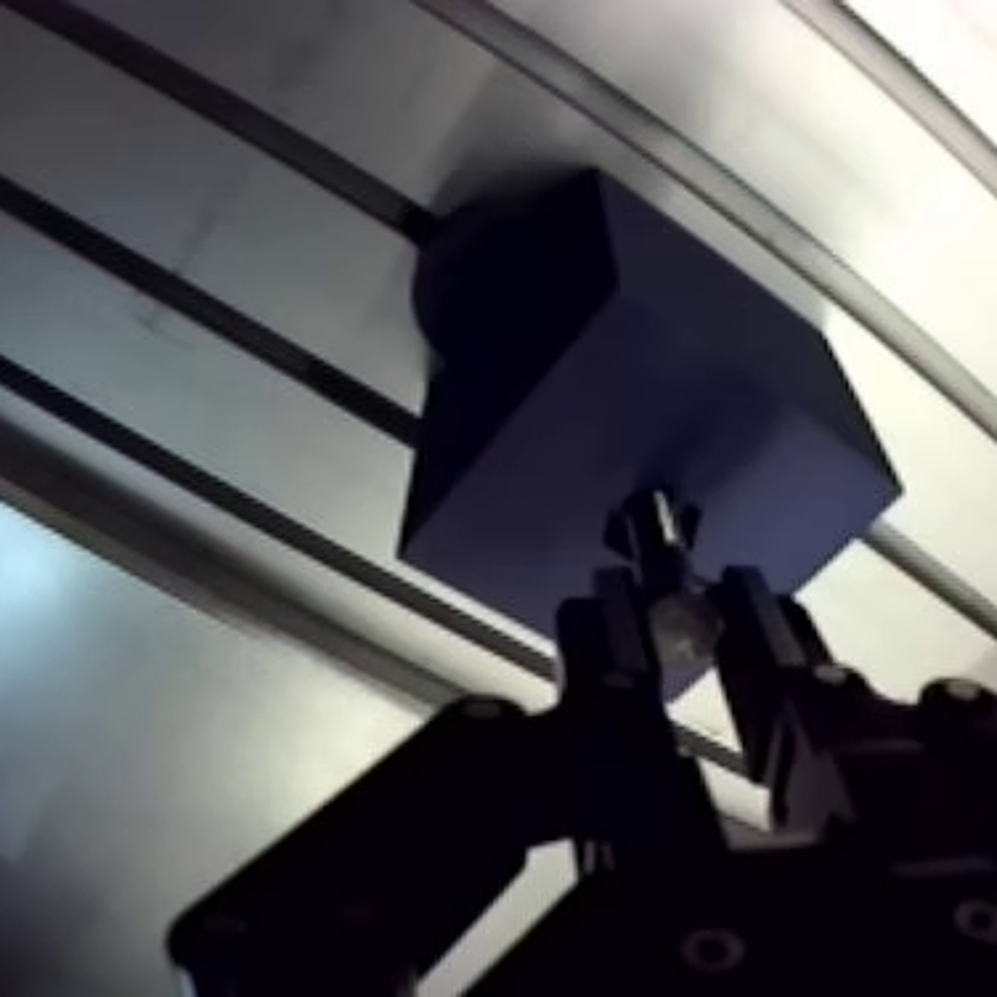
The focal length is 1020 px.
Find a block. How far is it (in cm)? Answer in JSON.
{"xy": [627, 399], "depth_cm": 18.5}
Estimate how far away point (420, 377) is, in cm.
26.3
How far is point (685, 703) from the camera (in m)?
0.330
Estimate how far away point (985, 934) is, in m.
0.078
